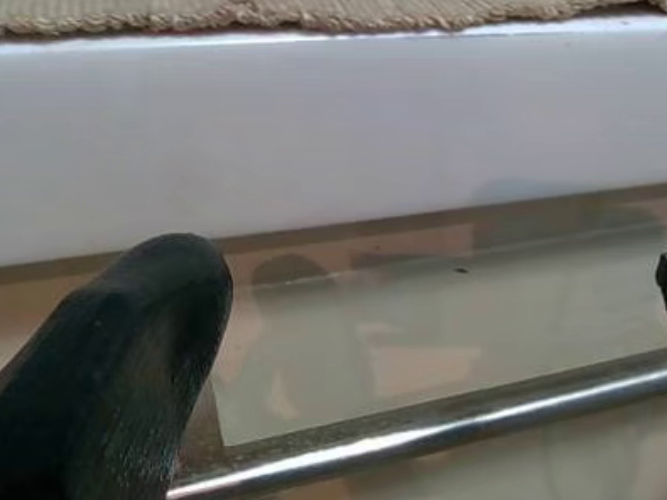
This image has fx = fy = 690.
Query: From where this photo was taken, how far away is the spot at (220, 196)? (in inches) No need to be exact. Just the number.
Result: 5
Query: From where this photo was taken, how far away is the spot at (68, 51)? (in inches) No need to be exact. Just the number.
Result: 4
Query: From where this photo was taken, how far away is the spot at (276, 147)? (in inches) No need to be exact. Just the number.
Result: 5
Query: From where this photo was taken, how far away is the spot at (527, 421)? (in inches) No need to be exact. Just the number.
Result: 7
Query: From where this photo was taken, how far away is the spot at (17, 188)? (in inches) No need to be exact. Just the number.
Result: 4
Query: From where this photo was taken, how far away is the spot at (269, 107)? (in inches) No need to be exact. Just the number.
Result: 5
